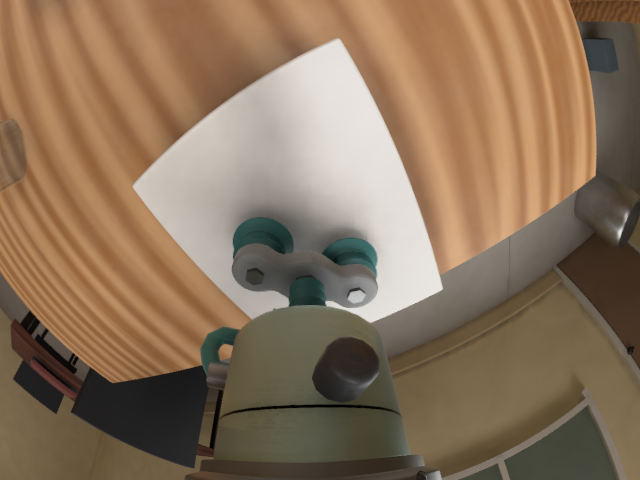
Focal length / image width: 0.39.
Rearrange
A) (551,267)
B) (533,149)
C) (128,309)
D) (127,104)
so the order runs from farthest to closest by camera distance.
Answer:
1. (551,267)
2. (128,309)
3. (533,149)
4. (127,104)

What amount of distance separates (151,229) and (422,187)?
233mm

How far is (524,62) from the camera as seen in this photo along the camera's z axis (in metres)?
0.121

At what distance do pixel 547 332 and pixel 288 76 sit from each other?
222.8 centimetres

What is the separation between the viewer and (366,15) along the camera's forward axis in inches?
4.48

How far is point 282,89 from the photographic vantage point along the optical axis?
3.92 inches

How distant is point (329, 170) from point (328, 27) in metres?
0.101

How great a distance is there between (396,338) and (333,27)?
73.91 inches

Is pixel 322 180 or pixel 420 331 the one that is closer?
pixel 322 180

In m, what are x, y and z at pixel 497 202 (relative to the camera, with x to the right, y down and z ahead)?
(0.167, -0.035, 0.191)

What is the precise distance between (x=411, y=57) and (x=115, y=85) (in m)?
0.220

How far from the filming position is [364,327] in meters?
0.067

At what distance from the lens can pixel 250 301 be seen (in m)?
0.167

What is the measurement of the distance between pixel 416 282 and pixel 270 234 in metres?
0.110

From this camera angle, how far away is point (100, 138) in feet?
0.453

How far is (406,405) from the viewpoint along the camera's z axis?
1.505 m

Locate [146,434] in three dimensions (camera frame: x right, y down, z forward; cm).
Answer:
(-54.6, 61.2, 47.3)

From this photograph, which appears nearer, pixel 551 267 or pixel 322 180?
pixel 322 180

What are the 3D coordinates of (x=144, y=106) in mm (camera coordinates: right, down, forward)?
(-130, -99, 133)

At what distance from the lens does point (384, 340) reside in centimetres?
168.7

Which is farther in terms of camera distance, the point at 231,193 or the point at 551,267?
the point at 551,267

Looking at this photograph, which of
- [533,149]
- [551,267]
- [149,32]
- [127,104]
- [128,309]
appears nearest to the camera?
[149,32]

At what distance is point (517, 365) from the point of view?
4.053ft
